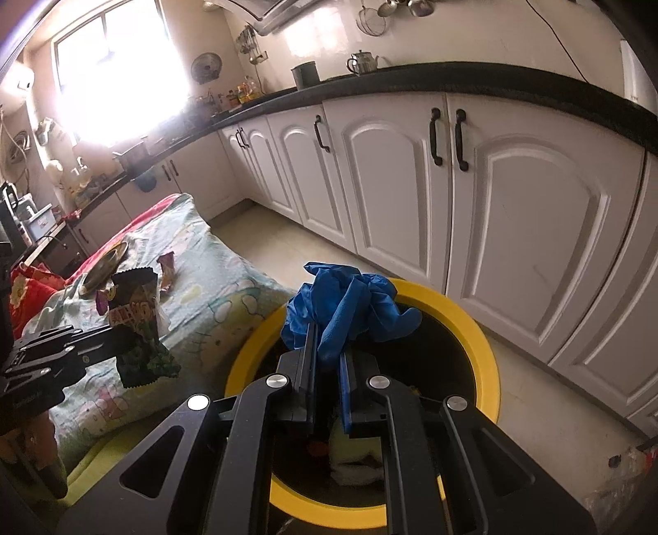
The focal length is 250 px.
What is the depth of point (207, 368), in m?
0.25
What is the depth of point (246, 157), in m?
1.35
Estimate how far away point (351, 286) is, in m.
0.12
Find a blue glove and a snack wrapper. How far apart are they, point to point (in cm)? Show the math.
Blue glove: pixel (348, 303), depth ≈ 11.4 cm
Snack wrapper: pixel (131, 298), depth ≈ 12.2 cm
Difference in the image plane ≈ 13.2 cm
Depth difference = 12.2 - 11.4 = 0.8 cm
Total distance = sqrt(difference in the image plane^2 + depth difference^2) = sqrt(13.2^2 + 0.8^2) = 13.2 cm
